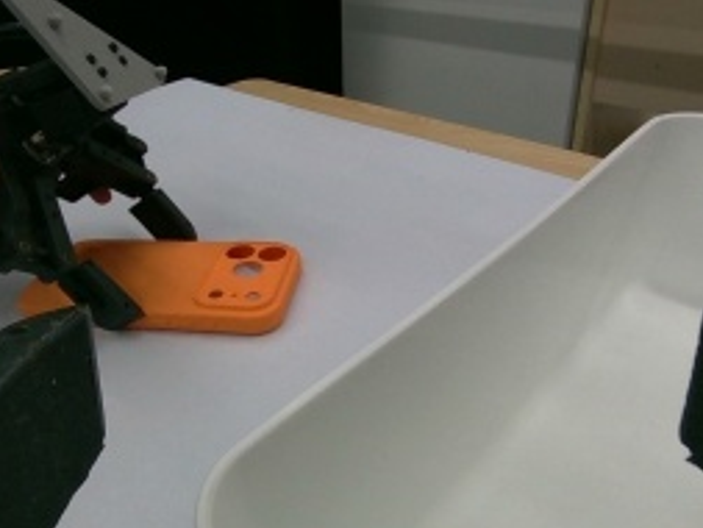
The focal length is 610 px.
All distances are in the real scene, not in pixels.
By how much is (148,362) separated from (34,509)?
0.233 metres

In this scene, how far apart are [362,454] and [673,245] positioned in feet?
0.702

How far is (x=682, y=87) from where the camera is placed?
132.0cm

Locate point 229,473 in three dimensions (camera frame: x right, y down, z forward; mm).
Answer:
(-25, 43, 121)

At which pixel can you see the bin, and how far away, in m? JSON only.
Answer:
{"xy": [523, 315], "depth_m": 0.216}

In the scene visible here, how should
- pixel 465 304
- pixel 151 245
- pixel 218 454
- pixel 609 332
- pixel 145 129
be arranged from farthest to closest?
1. pixel 145 129
2. pixel 151 245
3. pixel 609 332
4. pixel 218 454
5. pixel 465 304

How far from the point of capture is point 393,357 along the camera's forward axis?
157 millimetres

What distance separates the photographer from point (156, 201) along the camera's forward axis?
0.361 meters

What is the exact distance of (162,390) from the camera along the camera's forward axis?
0.907 ft

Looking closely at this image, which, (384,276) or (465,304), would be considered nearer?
(465,304)

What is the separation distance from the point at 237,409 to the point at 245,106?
438 millimetres

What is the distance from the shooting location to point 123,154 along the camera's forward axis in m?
0.352

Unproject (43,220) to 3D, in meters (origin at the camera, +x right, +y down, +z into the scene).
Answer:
(-0.147, -0.021, 0.284)

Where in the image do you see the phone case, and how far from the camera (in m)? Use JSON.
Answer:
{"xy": [220, 284], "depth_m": 0.324}

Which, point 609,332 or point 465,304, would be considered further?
point 609,332

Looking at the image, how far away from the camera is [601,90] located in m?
1.439

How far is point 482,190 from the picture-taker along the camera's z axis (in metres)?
0.436

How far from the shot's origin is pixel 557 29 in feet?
4.684

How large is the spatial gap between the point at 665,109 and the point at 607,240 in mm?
1285
